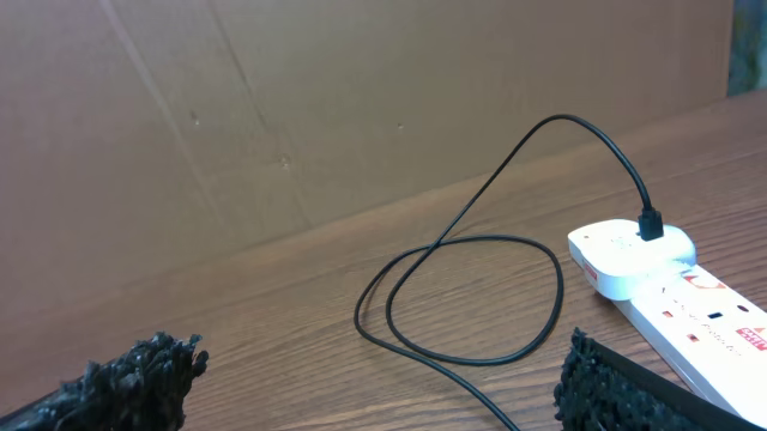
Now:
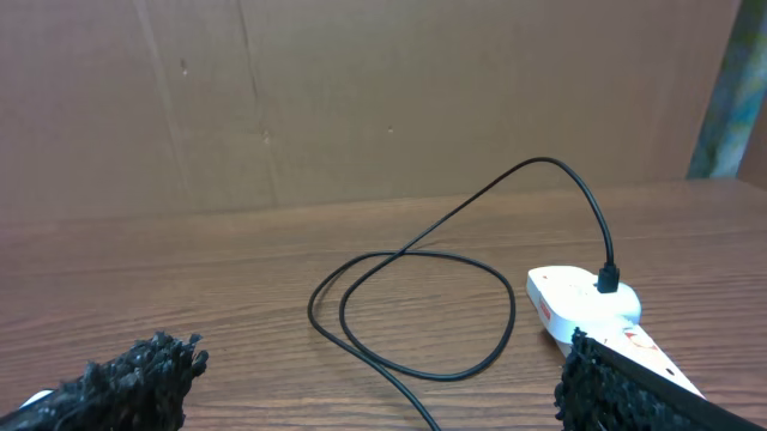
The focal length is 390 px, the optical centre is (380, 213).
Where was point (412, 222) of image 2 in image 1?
[442, 211]
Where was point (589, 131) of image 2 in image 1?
[604, 75]
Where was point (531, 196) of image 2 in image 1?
[559, 158]
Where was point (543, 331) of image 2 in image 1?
[595, 292]
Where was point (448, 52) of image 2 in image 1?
[438, 35]
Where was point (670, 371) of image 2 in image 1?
[743, 308]
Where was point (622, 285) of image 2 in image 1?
[668, 227]
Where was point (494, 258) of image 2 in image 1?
[531, 229]
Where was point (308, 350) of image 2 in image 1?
[363, 359]
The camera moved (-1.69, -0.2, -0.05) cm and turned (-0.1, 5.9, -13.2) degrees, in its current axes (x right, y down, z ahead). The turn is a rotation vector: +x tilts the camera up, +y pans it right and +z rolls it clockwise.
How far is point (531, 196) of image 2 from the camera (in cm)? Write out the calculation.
In image 1: (559, 158)
Lens distortion: small
With the camera's turn undone = (559, 158) rotated by (0.1, -5.9, 13.2) degrees = (520, 196)
Parallax in x = 520 - 531 = -11 px
Pixels from centre = 520 - 380 = 140 px
Depth = (focal length · move right - pixels from centre · move ahead) / parallax = (390 · (-1.69) - 140 · (-0.05)) / (-11) = (-659.1 - (-7)) / (-11) = -652.1 / (-11) = 59.3 cm
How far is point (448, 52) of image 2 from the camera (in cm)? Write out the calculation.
In image 1: (438, 35)
Lens distortion: small
With the camera's turn undone = (438, 35) rotated by (0.1, -5.9, 13.2) degrees = (436, 50)
Parallax in x = 436 - 448 = -12 px
Pixels from centre = 436 - 380 = 56 px
Depth = (focal length · move right - pixels from centre · move ahead) / parallax = (390 · (-1.69) - 56 · (-0.05)) / (-12) = (-659.1 - (-2.8)) / (-12) = -656.3 / (-12) = 54.7 cm
